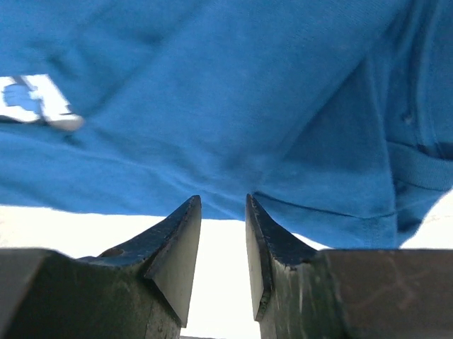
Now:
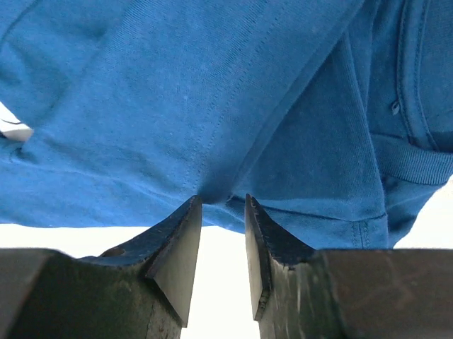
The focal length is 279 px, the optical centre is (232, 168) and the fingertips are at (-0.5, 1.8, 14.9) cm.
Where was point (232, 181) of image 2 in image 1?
[257, 176]
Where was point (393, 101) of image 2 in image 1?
[406, 113]
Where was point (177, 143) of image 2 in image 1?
[211, 138]
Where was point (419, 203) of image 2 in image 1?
[425, 207]
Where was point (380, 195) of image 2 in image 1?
[391, 195]
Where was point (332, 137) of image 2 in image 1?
[350, 140]
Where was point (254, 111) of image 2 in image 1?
[283, 113]
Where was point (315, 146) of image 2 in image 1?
[334, 148]
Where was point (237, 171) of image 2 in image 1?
[263, 167]
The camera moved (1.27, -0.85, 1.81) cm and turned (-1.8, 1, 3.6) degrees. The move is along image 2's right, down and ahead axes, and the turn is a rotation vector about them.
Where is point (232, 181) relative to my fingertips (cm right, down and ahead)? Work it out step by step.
Match in image 1: (257, 176)
Lens distortion: small
With the camera's turn undone = (257, 176) rotated by (1.8, -1, -3.6) degrees = (252, 166)
Disparity in x = 252 − 232 = 20 px
Pixels from centre = 252 − 232 = 20 px
Depth = (focal length × move right − pixels from centre × move ahead) ÷ disparity = (279 × 1.27 − 20 × 1.81) ÷ 20 = (354.33 − 36.2) ÷ 20 = 318.13 ÷ 20 = 15.9 cm
Right of the camera = (x − centre x) × depth ÷ focal length = (232 − 232) × 15.9 ÷ 279 = 0.0 cm
Down from the camera = (y − centre y) × depth ÷ focal length = (181 − 168) × 15.9 ÷ 279 = 0.7 cm
Offset = (right, down, depth) − fingertips = (0.0, 0.7, 15.9) − (-0.5, 1.8, 14.9) = (0.5, -1.1, 1.0) cm
Would the fingertips close on that exact spot? maybe
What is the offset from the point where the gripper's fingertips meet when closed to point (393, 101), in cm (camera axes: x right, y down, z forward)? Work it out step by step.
Match in image 1: (406, 113)
Lens distortion: small
With the camera's turn undone = (406, 113) rotated by (1.8, -1, -3.6) degrees = (397, 94)
Disparity in y = 94 − 101 = -7 px, too small to triangulate
Depth by eye ≈ 13.1 cm
Right of the camera ≈ 7.7 cm
Down from the camera ≈ -3.2 cm
Offset = (right, down, depth) − fingertips = (7.7, -3.2, 13.1) − (-0.5, 1.8, 14.9) = (8.2, -5.0, -1.8) cm
Would the fingertips close on that exact spot? no
